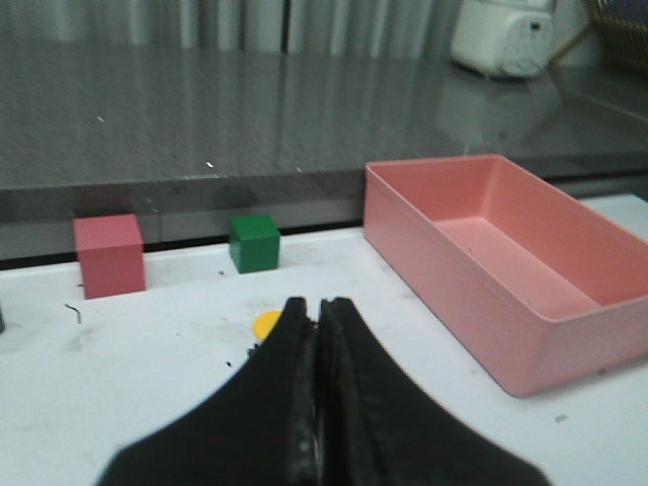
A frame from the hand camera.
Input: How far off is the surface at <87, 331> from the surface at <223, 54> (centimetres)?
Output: 78.8 cm.
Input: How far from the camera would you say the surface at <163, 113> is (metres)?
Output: 0.729 m.
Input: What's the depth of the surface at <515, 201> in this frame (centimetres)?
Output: 72.6 cm.
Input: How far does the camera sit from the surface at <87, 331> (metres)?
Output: 0.469 m.
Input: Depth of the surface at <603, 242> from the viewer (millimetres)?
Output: 609 mm.
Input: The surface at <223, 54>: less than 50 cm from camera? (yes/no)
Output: No.
